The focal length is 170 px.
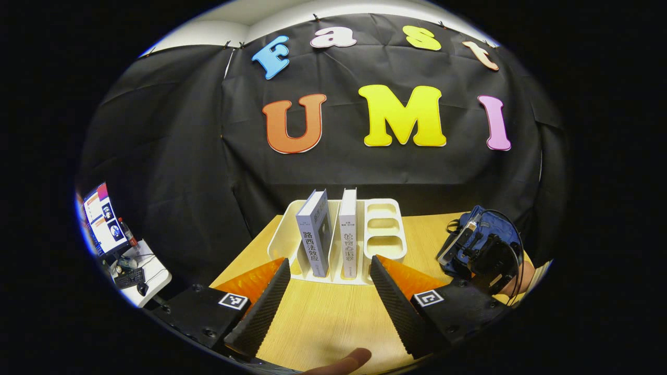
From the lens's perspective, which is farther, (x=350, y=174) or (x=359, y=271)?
(x=350, y=174)

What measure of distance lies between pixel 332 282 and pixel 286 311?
0.521ft

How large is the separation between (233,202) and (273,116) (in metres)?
0.534

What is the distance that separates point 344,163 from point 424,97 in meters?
0.439

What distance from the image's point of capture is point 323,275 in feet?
1.310

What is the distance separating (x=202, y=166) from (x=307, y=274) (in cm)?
68.5

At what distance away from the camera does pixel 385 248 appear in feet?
1.162

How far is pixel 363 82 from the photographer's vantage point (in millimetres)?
488

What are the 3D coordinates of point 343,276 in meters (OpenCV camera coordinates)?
(0.030, 0.274, 0.404)

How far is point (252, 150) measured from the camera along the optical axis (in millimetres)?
658

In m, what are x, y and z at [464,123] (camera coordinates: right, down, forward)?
(0.524, -0.301, 0.443)

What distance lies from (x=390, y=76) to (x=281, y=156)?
575mm

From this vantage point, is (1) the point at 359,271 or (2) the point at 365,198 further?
(2) the point at 365,198

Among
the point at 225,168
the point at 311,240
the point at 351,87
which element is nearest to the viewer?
the point at 311,240

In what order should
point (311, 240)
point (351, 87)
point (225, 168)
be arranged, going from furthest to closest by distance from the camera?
point (225, 168), point (351, 87), point (311, 240)

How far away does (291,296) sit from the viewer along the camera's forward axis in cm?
33.7

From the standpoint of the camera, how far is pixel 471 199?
0.560 metres

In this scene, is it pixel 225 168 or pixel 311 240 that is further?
pixel 225 168

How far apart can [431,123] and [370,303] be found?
0.679 metres

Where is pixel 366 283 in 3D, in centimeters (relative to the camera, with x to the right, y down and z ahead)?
(9.0, 28.2, 36.8)

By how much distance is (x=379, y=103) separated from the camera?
1.659 feet

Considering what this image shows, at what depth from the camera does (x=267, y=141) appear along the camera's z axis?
0.634 meters

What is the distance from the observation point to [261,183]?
0.723m
